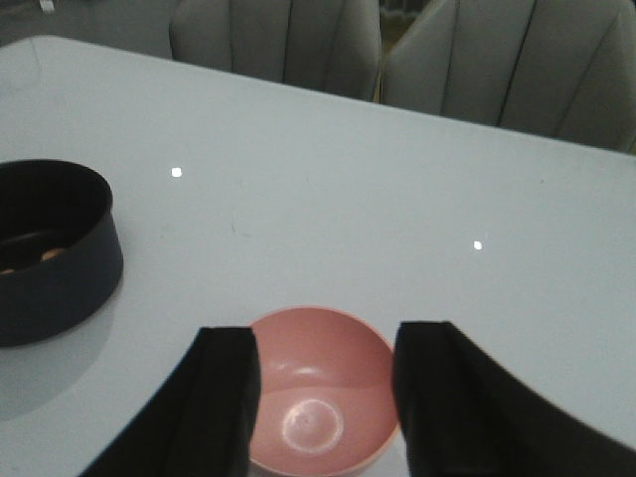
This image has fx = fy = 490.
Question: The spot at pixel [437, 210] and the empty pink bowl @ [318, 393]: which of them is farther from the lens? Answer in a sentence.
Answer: Out of the spot at pixel [437, 210] and the empty pink bowl @ [318, 393], the one further from the camera is the spot at pixel [437, 210].

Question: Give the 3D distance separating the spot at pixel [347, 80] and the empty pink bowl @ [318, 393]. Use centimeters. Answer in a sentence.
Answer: A string stretched from the spot at pixel [347, 80] to the empty pink bowl @ [318, 393] would measure 80.0 cm.

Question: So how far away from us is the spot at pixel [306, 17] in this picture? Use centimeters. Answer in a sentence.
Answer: The camera's distance to the spot at pixel [306, 17] comes out to 109.7 cm.

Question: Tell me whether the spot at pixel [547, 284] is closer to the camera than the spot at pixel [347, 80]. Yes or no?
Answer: yes

